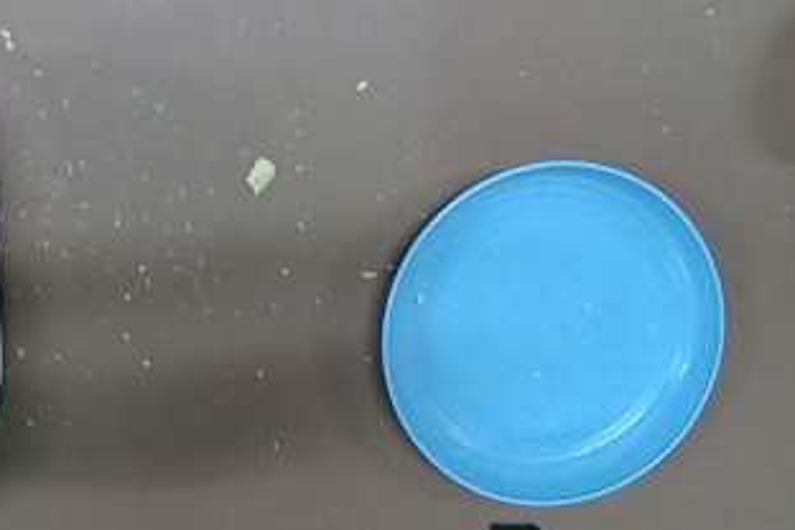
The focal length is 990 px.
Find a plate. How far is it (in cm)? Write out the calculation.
Pixel: (551, 345)
Edge pixels: (554, 161), (554, 503)
Span in the image = 503 - 161 = 342 px
Physical span ≈ 19.8 cm
Depth = focal length × physical span / span in the image = 990 × 19.8 / 342 = 57.3 cm
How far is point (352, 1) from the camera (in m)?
0.545
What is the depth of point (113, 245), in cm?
54.8
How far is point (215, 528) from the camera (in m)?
0.570
